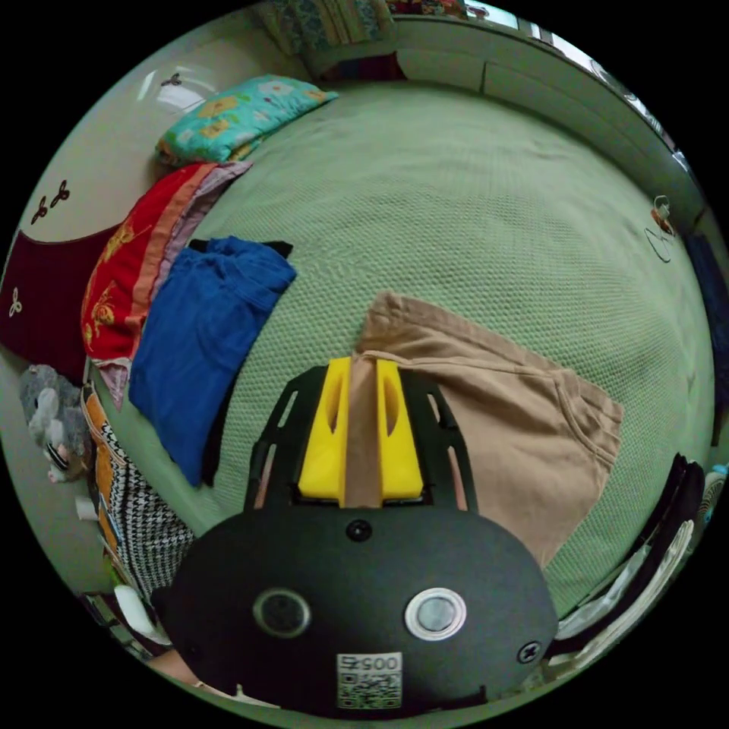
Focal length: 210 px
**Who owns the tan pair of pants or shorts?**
The photo can't show who owns them.

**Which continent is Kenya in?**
Kenya is in Africa.

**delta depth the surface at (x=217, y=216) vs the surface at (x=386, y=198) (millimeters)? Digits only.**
78

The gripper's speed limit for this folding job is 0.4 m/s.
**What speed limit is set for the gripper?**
The gripper's speed limit is 0.4 m/s.

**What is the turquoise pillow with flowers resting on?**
The green bed cover

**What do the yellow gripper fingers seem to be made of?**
Plastic

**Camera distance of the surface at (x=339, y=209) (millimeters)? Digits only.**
242

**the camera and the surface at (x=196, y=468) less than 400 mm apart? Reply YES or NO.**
YES

